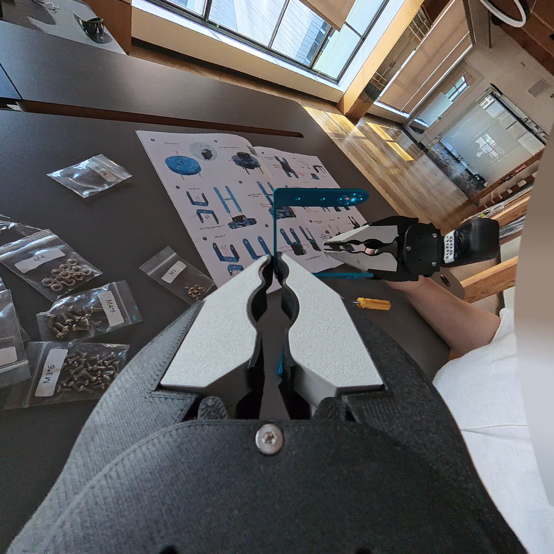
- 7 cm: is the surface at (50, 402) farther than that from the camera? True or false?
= True.
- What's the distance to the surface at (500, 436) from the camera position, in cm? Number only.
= 25.5
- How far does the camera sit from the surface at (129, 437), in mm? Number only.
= 54
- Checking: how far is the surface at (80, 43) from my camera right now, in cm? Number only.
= 35.6
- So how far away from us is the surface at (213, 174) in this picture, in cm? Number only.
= 34.5
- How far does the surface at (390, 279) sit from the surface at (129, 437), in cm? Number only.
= 33.1
